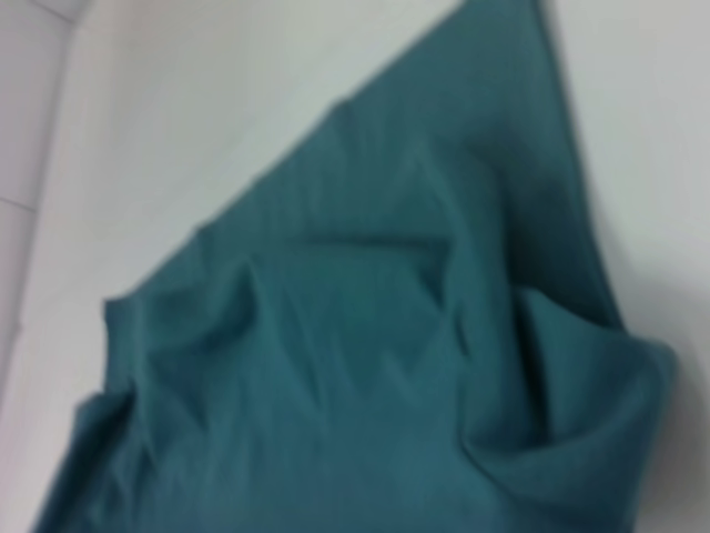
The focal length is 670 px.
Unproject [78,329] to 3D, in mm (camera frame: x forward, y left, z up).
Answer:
(791, 331, -70)

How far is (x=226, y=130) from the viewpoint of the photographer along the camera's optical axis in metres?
0.62

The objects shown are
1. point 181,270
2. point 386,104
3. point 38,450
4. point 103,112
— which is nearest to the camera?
point 386,104

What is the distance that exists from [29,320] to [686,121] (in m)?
0.92

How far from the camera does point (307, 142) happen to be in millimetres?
501

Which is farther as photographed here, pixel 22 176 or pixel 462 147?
pixel 22 176

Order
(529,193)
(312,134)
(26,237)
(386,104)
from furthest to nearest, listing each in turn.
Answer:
1. (26,237)
2. (312,134)
3. (386,104)
4. (529,193)

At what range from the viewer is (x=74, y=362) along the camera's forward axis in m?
0.77

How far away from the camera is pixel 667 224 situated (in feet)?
0.89

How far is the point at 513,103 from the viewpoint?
352 millimetres

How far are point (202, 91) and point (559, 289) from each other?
0.50 metres

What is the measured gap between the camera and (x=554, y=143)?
0.33 metres

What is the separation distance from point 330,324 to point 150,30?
65.6cm

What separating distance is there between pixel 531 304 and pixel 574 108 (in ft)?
0.34

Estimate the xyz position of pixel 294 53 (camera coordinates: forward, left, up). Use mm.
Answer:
(556, 55, 178)

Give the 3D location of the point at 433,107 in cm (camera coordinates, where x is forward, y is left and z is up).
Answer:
(39.9, -4.2, 9.6)

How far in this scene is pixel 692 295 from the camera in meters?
0.26

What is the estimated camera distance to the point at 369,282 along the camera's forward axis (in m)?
0.38

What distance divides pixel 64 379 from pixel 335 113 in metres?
0.50

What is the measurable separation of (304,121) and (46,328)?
0.56m

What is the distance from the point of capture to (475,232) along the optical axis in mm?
332

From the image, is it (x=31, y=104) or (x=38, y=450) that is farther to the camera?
(x=31, y=104)
